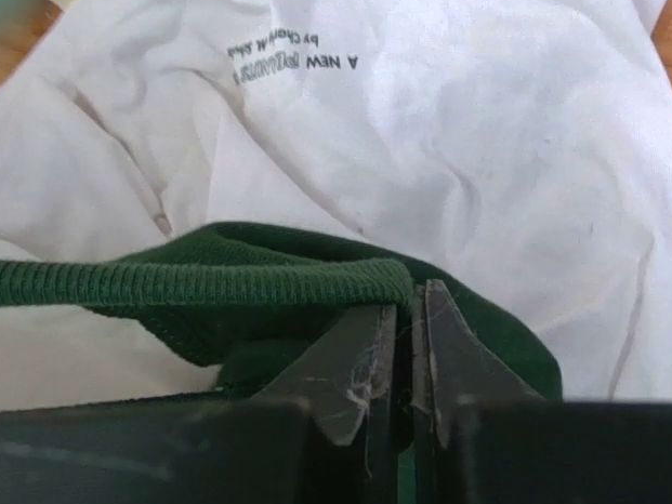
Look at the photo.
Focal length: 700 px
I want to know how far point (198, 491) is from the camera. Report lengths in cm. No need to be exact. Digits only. 3
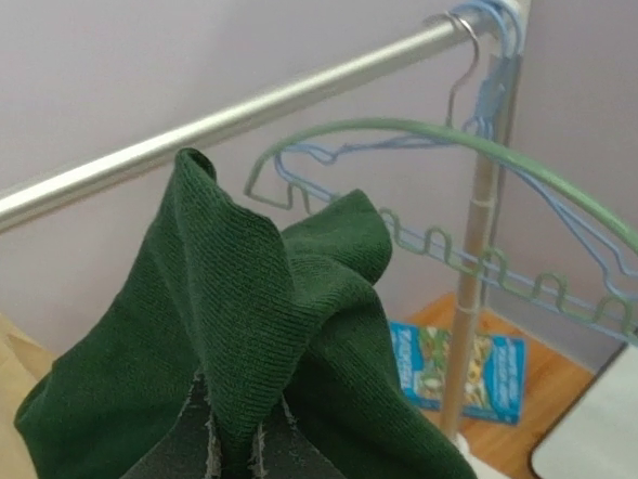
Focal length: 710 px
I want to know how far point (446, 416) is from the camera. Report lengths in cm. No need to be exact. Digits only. 76
